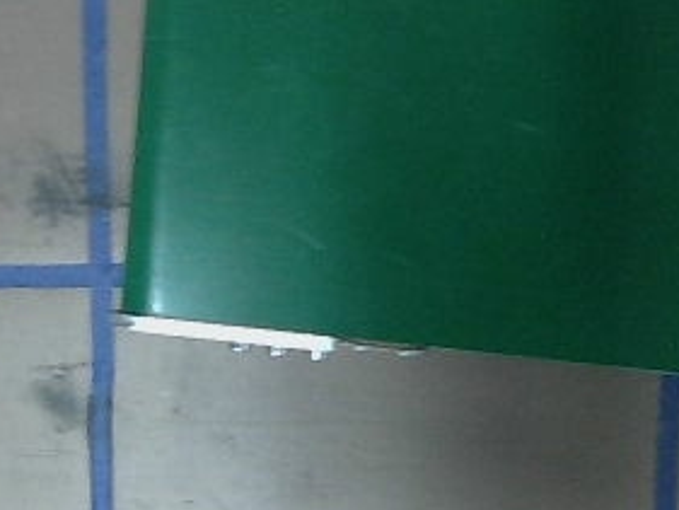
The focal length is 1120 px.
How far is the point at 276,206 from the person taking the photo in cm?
40.0

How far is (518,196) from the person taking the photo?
1.321ft

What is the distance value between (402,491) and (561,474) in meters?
0.069

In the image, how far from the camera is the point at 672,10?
1.324 feet

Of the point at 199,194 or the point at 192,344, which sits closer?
the point at 199,194

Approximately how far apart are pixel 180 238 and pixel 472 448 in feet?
0.540

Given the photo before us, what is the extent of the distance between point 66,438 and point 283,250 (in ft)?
0.479

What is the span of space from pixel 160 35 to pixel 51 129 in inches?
3.67

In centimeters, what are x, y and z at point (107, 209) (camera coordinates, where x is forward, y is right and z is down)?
(46.9, -9.7, -1.9)

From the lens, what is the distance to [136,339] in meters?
0.471

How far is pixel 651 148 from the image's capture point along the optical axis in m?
0.404

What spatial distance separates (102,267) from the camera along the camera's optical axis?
1.541 ft

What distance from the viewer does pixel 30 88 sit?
466 mm

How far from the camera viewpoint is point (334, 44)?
400mm

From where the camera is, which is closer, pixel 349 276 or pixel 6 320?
pixel 349 276

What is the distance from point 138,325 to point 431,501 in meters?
0.158

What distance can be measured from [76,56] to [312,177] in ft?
0.431

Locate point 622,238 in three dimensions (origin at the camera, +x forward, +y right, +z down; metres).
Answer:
(0.404, 0.100, -0.006)

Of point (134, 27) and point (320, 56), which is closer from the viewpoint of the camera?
point (320, 56)

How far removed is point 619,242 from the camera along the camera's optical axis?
0.404 metres

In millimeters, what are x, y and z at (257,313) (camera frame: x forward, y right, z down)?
(399, -29, 21)
